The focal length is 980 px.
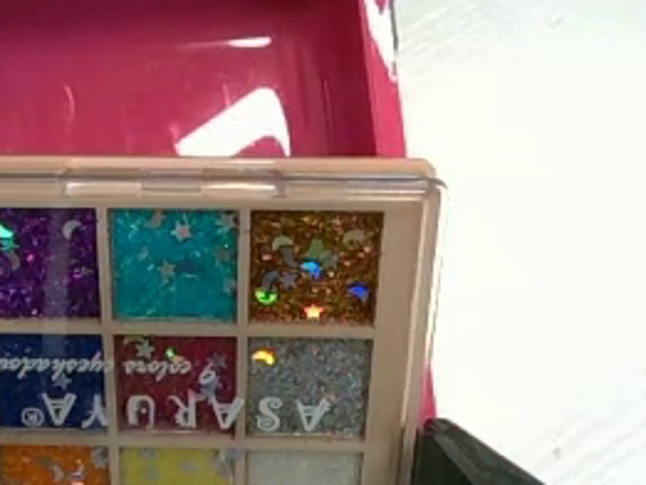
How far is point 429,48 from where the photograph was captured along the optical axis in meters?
0.27

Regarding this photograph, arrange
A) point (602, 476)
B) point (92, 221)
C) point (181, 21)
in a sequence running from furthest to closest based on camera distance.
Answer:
point (602, 476) → point (181, 21) → point (92, 221)

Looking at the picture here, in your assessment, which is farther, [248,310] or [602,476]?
[602,476]

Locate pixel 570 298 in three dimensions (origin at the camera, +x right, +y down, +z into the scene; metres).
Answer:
(0.064, 0.015, 0.266)

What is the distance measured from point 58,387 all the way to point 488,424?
0.500ft

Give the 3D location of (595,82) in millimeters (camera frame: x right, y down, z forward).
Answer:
(72, -43, 276)

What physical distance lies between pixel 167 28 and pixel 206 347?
0.08 meters

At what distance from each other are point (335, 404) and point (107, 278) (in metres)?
0.04

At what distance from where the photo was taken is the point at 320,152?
189 mm

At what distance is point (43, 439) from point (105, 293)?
0.081 ft

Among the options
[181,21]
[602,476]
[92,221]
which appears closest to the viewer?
[92,221]

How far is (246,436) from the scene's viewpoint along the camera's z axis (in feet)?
0.45

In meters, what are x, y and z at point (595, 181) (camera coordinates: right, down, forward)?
(0.071, -0.016, 0.272)

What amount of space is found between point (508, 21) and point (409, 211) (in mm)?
162

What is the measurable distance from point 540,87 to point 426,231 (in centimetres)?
15.6

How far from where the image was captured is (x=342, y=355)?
0.13 m

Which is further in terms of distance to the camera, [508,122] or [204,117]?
[508,122]

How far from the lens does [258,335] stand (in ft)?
0.43

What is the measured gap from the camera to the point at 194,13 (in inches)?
7.53

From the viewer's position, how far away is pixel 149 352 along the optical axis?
0.13 meters

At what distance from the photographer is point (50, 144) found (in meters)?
0.19

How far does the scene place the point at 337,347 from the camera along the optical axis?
0.13 meters

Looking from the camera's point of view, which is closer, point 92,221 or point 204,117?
point 92,221
